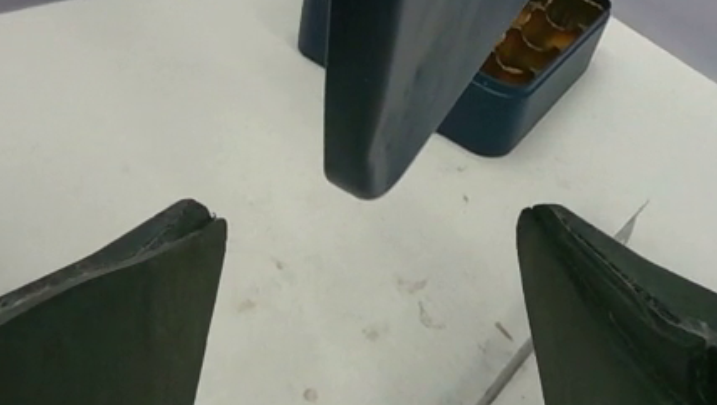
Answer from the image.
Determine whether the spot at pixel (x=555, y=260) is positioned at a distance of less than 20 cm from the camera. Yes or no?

yes

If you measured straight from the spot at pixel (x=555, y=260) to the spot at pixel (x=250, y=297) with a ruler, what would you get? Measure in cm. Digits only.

27.6

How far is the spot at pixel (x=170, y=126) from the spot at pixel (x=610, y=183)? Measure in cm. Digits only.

29.5

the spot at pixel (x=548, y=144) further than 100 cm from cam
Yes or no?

no

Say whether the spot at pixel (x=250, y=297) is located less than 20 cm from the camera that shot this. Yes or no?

no

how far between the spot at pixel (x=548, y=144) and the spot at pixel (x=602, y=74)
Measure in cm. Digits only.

12.1

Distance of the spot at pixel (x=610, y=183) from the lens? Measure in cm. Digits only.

49.2

